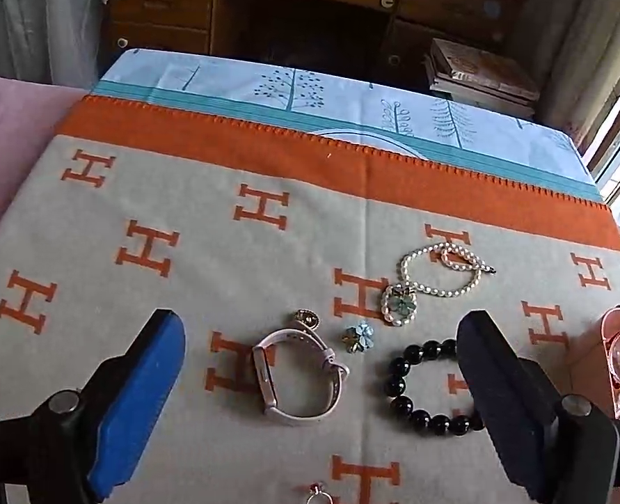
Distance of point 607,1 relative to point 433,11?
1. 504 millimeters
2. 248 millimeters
1. 504 millimeters
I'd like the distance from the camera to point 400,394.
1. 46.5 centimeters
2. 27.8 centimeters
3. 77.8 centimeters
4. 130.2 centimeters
2. 27.8 centimeters
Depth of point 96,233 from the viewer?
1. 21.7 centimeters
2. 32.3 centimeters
2. 32.3 centimeters
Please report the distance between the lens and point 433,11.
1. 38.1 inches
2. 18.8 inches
1. 38.1 inches
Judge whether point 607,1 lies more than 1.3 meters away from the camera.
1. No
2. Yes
1. No
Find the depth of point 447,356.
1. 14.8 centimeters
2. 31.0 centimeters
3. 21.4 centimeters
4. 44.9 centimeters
2. 31.0 centimeters
